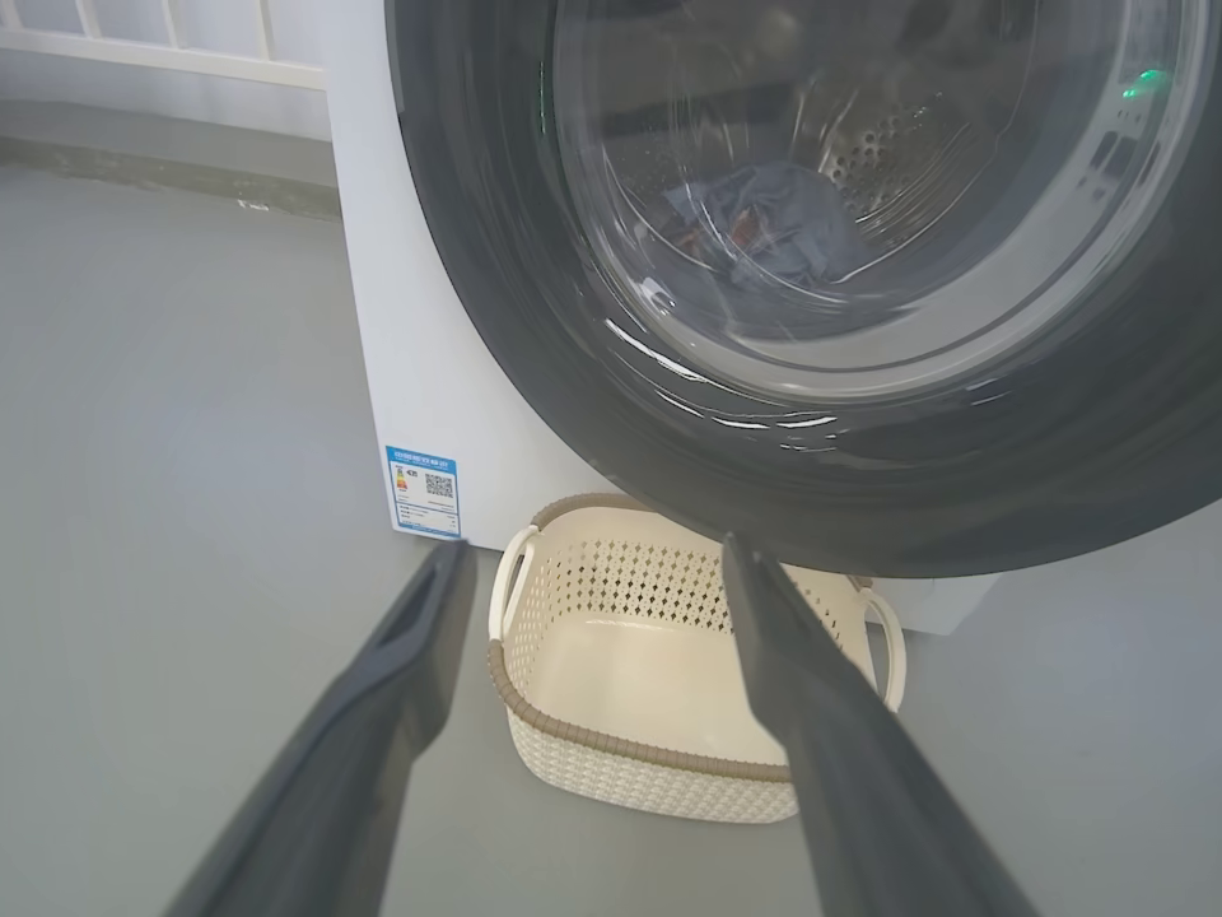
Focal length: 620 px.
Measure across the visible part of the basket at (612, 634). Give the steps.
Real size: about 24.0 cm
Edges: (570, 499), (669, 814)
Apparent size = sqrt((669 - 570)^2 + (814 - 499)^2) = 330 px
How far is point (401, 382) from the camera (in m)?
0.493
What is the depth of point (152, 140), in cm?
109.2
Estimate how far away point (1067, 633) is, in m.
0.638
